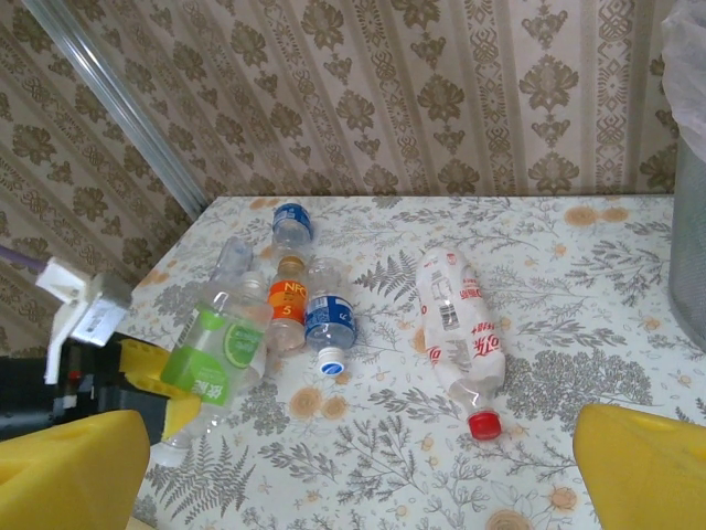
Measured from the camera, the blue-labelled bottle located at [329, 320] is 52.8 centimeters away.
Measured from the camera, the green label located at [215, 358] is 34.8 centimeters away.
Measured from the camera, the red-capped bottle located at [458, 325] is 49.8 centimeters away.
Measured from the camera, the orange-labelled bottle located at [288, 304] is 57.6 centimeters away.
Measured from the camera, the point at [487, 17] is 50.8 centimeters away.
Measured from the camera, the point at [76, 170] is 81.0 centimeters away.
